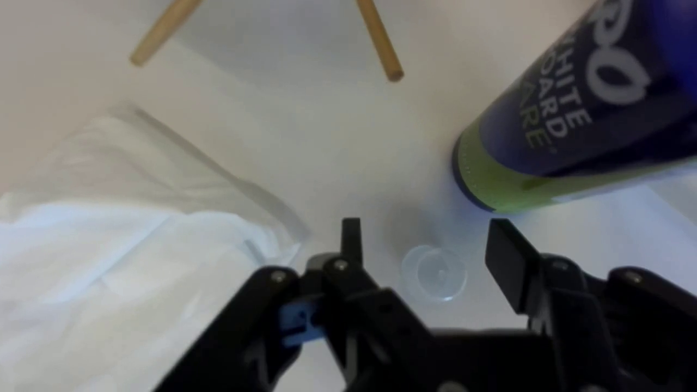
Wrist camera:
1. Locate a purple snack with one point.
purple snack not found
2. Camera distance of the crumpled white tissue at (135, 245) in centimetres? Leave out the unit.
17.9
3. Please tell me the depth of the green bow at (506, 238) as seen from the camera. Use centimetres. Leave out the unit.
can't see any green bow
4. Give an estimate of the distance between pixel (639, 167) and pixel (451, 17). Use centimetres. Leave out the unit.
15.2
